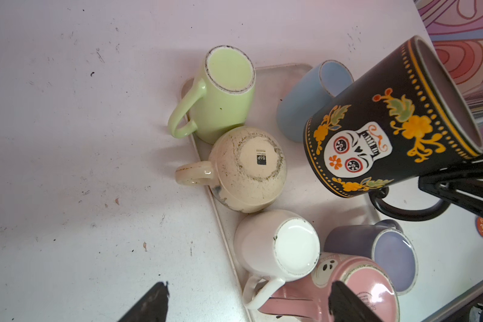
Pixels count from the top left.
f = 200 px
The tray at pixel 329,211 is placed, relative to the cream mug at pixel 244,171, to the right in this shot.
Pushing the pink mug at pixel 300,299 to the tray at pixel 329,211 moves it, in depth from the camera, farther
The vertical direction in the image that takes the gripper away from the pink mug at pixel 300,299 is up.
the on-screen vertical direction for getting the pink mug at pixel 300,299 to the tray at pixel 329,211 is up
Horizontal side of the pink mug at pixel 300,299 where the fingertips appear: left
Pushing the tray at pixel 329,211 to the cream mug at pixel 244,171 moves it, in depth from the camera, closer
Sliding the pink mug at pixel 300,299 over to the cream mug at pixel 244,171 would move it in the image in this vertical direction: up.
